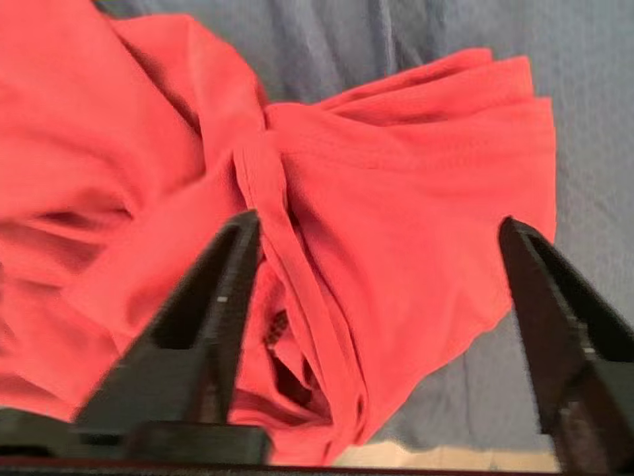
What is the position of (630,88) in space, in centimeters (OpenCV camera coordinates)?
(17.0, -8.1, 21.8)

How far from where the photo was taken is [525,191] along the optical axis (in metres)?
0.199

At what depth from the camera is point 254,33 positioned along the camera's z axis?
226 mm

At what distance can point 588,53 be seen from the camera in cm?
22.0

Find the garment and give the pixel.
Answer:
(395, 198)

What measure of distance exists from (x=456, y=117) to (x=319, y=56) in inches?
3.02

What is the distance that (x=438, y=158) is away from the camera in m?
0.198

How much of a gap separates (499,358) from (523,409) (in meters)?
0.035

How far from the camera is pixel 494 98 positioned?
0.201 meters

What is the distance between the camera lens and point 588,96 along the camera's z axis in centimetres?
21.9

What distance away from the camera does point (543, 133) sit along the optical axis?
19.4 cm

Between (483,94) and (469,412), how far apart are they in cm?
17.1

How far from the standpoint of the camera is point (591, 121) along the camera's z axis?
0.219 m

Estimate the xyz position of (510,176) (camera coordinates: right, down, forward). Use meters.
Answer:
(0.093, -0.030, 0.198)

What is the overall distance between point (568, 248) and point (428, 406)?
116 millimetres
